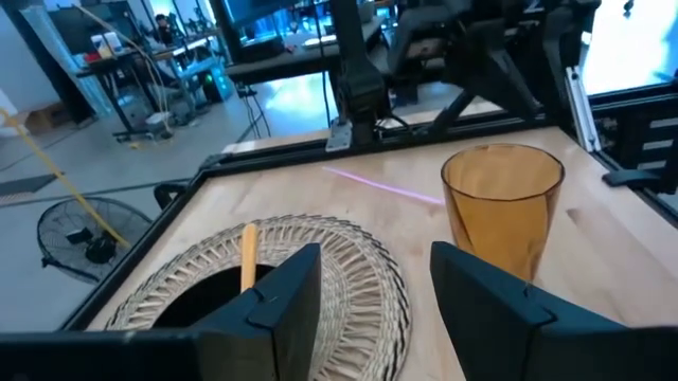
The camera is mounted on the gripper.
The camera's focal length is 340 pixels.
1. is the cup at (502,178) on the gripper's right side
yes
2. Compute the distance along the gripper's forward axis from the finger tips to the cup. [cm] Tell me briefly.
19 centimeters along the approach axis.
